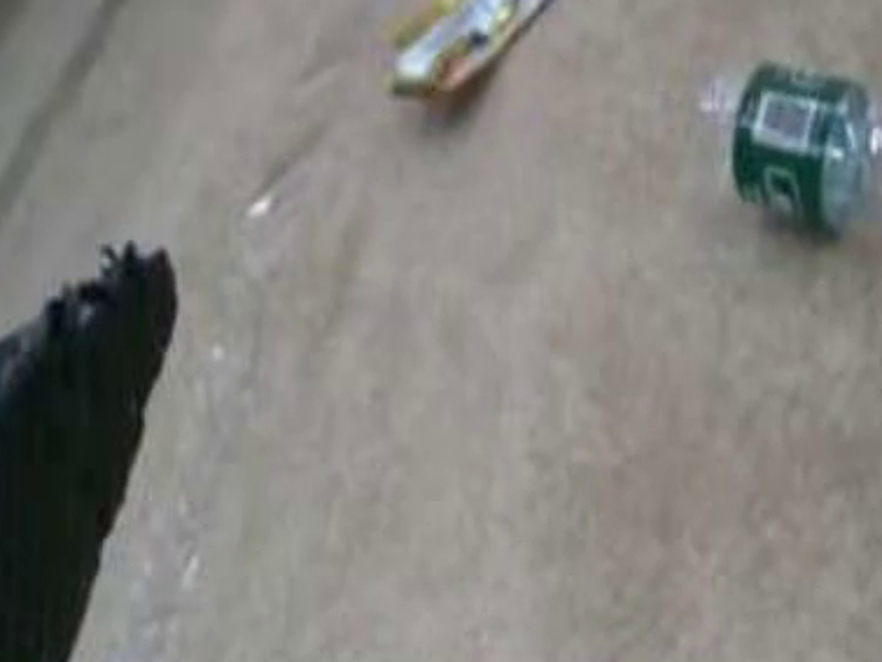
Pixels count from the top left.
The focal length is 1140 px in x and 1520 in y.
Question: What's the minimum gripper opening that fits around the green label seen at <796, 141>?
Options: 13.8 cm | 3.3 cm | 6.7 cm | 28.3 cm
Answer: 6.7 cm

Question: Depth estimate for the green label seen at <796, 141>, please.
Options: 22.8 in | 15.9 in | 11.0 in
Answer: 22.8 in

